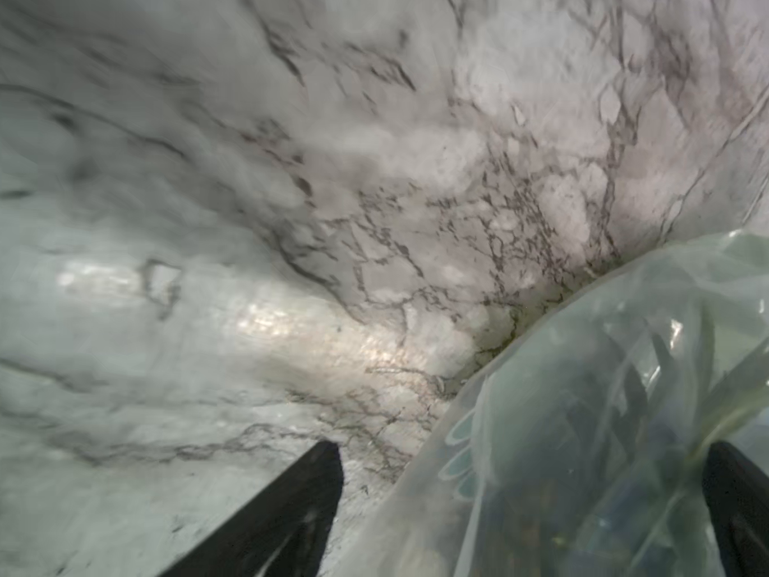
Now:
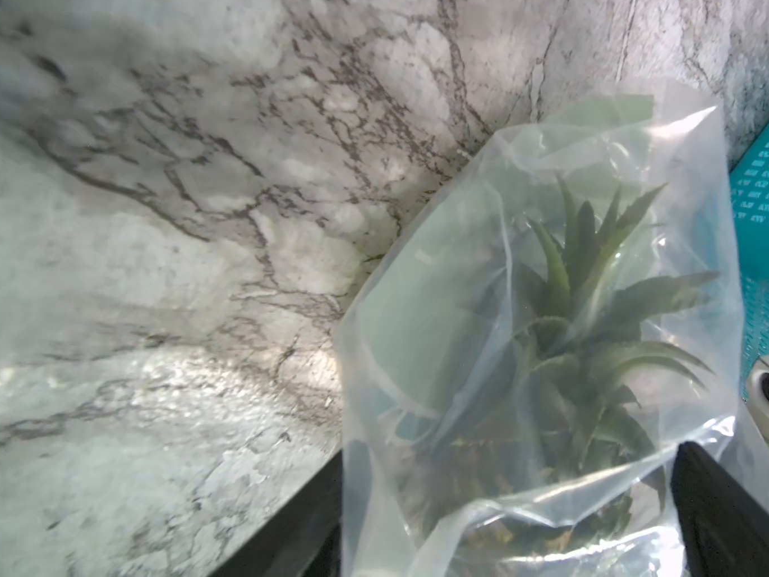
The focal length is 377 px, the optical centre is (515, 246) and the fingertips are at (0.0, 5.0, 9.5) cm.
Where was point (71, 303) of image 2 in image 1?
[253, 362]
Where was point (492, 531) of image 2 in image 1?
out of view
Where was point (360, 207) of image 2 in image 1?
[489, 308]
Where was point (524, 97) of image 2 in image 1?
[656, 227]
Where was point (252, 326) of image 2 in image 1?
[372, 395]
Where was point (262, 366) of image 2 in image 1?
[368, 428]
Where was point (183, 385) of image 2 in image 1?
[305, 435]
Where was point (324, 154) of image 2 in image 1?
[476, 263]
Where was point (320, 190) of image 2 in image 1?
[463, 292]
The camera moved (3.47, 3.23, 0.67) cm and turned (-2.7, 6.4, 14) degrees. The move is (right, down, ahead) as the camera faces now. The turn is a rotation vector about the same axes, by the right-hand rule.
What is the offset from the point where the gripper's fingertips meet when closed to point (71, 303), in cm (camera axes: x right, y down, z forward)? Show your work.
Match in image 1: (253, 362)
Lens distortion: small
Corrected for the turn = (253, 362) rotated by (2.7, -6.4, -14) degrees = (229, 421)
Parallax in x = 229 − 71 = 158 px
Pixels from centre = 229 − 515 = -286 px
Depth = (focal length × move right − pixels from centre × move ahead) ÷ parallax = (377 × 3.47 − (-286) × 0.67) ÷ 158 = (1308.19 − (-191.62)) ÷ 158 = 1499.81 ÷ 158 = 9.5 cm
Right of the camera = (x − centre x) × depth ÷ focal length = (71 − 515) × 9.5 ÷ 377 = -11.2 cm
Down from the camera = (y − centre y) × depth ÷ focal length = (303 − 246) × 9.5 ÷ 377 = 1.4 cm
From the fingertips = (right, down, depth) − fingertips = (-11.2, 1.4, 9.5) − (0.0, 5.0, 9.5) = (-11.2, -3.6, 0.0) cm
Is that point where the fingertips would close? no
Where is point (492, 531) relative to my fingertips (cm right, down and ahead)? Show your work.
Match in image 1: out of view, so can't triangulate
Depth ≈ 11.0 cm
Right of the camera ≈ -0.7 cm
Down from the camera ≈ 7.8 cm
From the fingertips = (right, down, depth) − fingertips = (-0.7, 7.8, 11.0) − (0.0, 5.0, 9.5) = (-0.7, 2.8, 1.5) cm
Is that point where the fingertips would close? no
